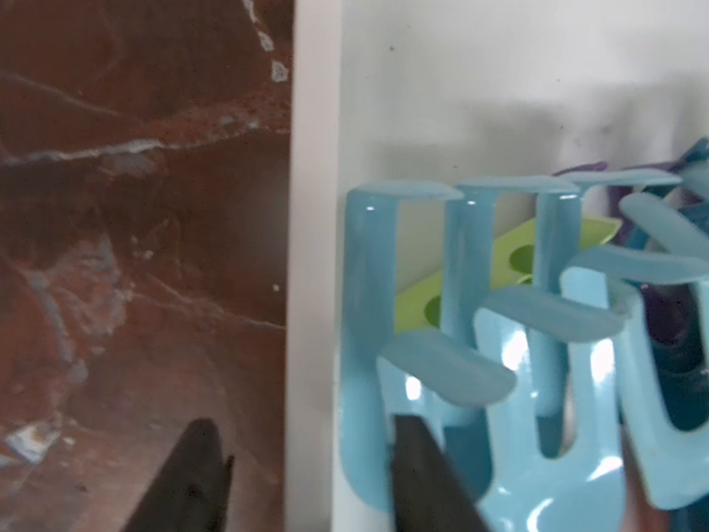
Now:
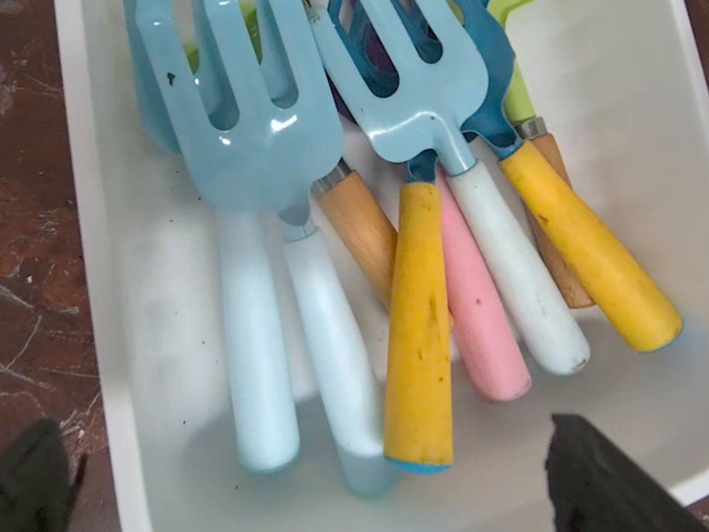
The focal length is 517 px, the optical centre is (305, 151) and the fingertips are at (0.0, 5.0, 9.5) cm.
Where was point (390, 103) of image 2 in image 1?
[692, 439]
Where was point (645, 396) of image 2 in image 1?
out of view
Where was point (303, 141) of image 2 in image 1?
[573, 511]
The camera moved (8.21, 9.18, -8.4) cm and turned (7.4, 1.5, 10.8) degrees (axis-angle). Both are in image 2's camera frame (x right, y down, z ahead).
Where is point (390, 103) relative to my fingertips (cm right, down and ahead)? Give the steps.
In image 1: (692, 439)
Lens distortion: small
Corrected for the turn = (692, 439) rotated by (-7.4, -1.5, -10.8) degrees = (755, 442)
Parallax in x = 755 - 390 = 365 px
Pixels from centre = 755 - 305 = 450 px
Depth = (focal length · move right - pixels from centre · move ahead) / parallax = (517 · 8.21 - 450 · (-8.4)) / 365 = (4244.57 - (-3780)) / 365 = 8024.57 / 365 = 22.0 cm
Right of the camera = (x - centre x) · depth / focal length = (390 - 305) · 22.0 / 517 = 3.6 cm
Down from the camera = (y - centre y) · depth / focal length = (103 - 151) · 22.0 / 517 = -2.0 cm
Offset = (right, down, depth) - fingertips = (3.6, -2.0, 22.0) - (0.0, 5.0, 9.5) = (3.6, -7.0, 12.5) cm
Is that point where the fingertips would close? no
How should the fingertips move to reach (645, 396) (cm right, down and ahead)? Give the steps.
In image 1: out of view, so can't triangulate
Depth by eye ≈ 22.5 cm
Right of the camera ≈ 14.8 cm
Down from the camera ≈ 10.0 cm
Offset = (right, down, depth) - fingertips = (14.8, 10.0, 22.5) - (0.0, 5.0, 9.5) = (14.8, 5.0, 13.0) cm
Is that point where the fingertips would close? no
